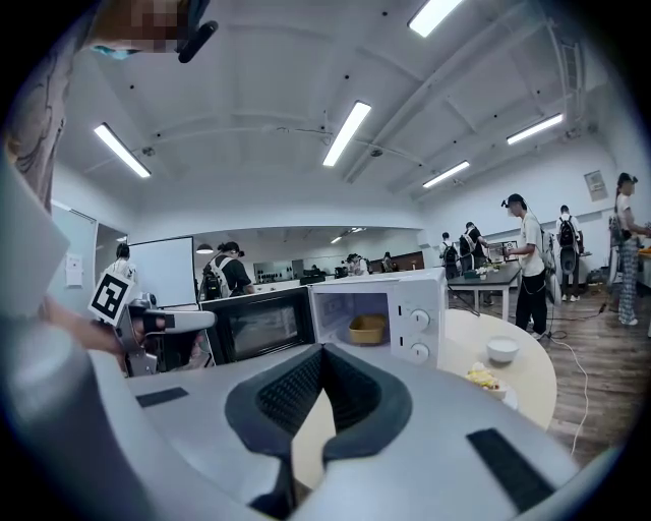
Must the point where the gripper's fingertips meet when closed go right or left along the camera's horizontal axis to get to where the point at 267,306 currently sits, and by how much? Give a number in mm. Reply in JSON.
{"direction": "left", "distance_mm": 180}

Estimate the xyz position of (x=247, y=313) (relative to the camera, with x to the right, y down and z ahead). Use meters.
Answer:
(-0.234, 0.150, 0.418)

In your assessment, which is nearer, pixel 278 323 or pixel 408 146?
pixel 278 323

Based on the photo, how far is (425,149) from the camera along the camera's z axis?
256.6cm

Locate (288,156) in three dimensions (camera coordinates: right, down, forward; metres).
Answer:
(-0.813, -2.308, 2.863)

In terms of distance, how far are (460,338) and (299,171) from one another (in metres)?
3.947

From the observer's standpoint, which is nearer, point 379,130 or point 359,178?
point 379,130

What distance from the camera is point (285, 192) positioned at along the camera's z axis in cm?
314.3

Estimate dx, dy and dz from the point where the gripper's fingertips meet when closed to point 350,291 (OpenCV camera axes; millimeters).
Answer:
(75, 26, 321)

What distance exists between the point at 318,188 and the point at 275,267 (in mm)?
2464

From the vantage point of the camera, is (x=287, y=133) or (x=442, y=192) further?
(x=442, y=192)

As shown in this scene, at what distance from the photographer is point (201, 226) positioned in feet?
8.136

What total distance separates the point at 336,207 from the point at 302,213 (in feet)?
2.773

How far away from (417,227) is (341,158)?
3.151 metres

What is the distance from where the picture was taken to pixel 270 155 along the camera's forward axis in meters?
2.758

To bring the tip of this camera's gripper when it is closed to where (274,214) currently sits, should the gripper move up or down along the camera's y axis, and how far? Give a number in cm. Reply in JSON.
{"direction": "up", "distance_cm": 107.9}

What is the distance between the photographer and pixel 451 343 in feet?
1.281

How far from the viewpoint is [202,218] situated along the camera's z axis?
2.496 meters

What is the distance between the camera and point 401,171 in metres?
3.454

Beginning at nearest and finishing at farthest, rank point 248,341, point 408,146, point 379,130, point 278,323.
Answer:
1. point 248,341
2. point 278,323
3. point 379,130
4. point 408,146

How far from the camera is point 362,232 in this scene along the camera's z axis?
16.798 feet

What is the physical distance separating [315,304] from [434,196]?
5.406 m

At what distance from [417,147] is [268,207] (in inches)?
136.25

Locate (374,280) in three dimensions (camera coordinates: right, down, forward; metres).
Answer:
(0.123, 0.043, 0.378)

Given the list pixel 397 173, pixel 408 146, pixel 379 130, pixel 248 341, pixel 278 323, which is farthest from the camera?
pixel 397 173

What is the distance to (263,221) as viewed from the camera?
9.618 feet

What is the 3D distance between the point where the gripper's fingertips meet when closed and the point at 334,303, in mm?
556
